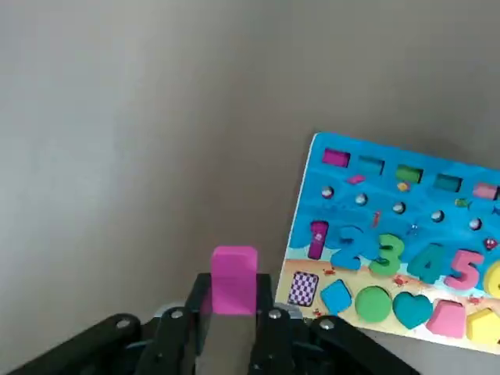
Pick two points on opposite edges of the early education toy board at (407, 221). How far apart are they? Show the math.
True size ≈ 17.8 cm
Opposite edges: (386, 331), (421, 154)
Apparent size = √((421 - 386)² + (331 - 154)²) = 180 px
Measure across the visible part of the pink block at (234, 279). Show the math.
True size ≈ 3.4 cm
Opposite edges: (234, 246), (234, 314)
Apparent size = 314 - 246 = 68 px
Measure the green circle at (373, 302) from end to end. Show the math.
True size ≈ 3.6 cm
Opposite edges: (373, 286), (373, 322)
Apparent size = 322 - 286 = 36 px
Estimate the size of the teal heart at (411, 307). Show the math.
True size ≈ 3.4 cm
Opposite edges: (398, 318), (426, 297)
Apparent size = √((426 - 398)² + (318 - 297)²) = 35 px
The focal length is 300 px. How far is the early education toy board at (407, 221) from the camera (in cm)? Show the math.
Distance from the camera = focal length · true size / apparent size = 300 · 17.8 / 180 = 29.7 cm
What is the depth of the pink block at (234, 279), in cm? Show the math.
Distance from the camera = focal length · true size / apparent size = 300 · 3.4 / 68 = 15.0 cm
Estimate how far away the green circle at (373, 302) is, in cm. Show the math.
Distance from the camera = focal length · true size / apparent size = 300 · 3.6 / 36 = 30.0 cm
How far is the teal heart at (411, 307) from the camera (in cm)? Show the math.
Distance from the camera = focal length · true size / apparent size = 300 · 3.4 / 35 = 29.1 cm
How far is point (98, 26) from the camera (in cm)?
26.5
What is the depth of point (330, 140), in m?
0.28
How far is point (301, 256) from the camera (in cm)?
29.1
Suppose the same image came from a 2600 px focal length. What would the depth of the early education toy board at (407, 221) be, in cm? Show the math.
Distance from the camera = focal length · true size / apparent size = 2600 · 17.8 / 180 = 257.1 cm
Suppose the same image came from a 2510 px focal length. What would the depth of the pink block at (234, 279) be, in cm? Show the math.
Distance from the camera = focal length · true size / apparent size = 2510 · 3.4 / 68 = 125.5 cm
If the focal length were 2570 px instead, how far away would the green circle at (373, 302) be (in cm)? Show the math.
Distance from the camera = focal length · true size / apparent size = 2570 · 3.6 / 36 = 257.0 cm
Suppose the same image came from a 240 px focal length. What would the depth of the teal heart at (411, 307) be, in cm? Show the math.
Distance from the camera = focal length · true size / apparent size = 240 · 3.4 / 35 = 23.3 cm
